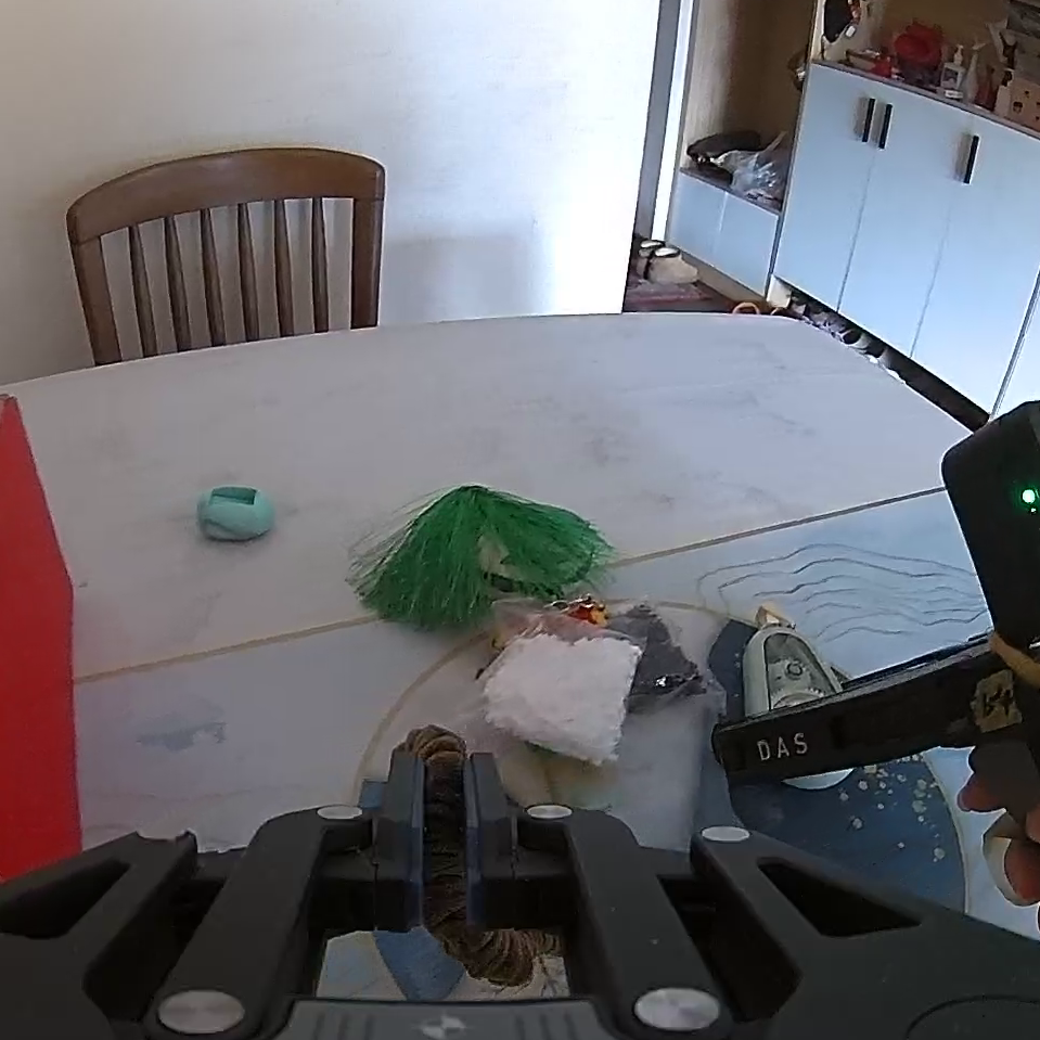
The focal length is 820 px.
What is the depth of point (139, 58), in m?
0.909
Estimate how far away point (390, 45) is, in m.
1.032
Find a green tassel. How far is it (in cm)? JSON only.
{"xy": [476, 543], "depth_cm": 35.3}
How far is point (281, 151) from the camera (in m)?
1.017
